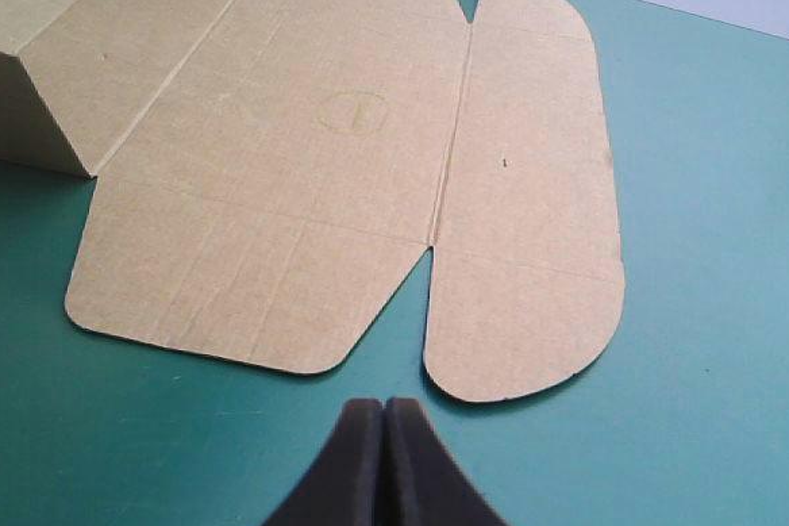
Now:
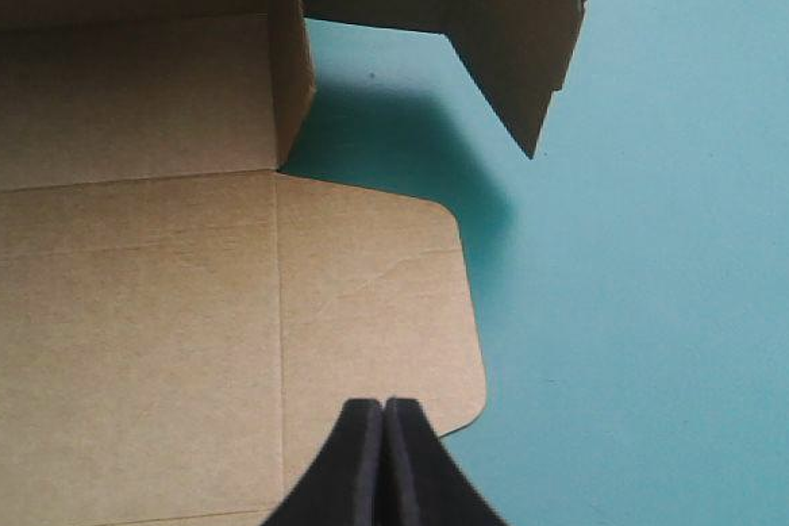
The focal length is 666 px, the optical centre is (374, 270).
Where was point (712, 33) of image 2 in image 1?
out of view
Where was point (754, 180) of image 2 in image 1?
out of view
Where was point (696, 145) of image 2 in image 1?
out of view
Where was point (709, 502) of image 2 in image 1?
out of view
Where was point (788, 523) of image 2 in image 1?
out of view
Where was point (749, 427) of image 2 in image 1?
out of view
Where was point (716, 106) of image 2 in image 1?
out of view
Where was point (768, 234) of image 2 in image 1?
out of view
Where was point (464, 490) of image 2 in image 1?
on the gripper
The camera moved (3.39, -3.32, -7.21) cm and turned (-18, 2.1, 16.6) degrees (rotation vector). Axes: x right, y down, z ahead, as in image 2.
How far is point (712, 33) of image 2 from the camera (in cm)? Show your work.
Match in image 1: out of view, so can't triangulate
Estimated depth ≈ 42.2 cm
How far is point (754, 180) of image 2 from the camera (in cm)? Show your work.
Match in image 1: out of view, so can't triangulate
Estimated depth ≈ 36.7 cm
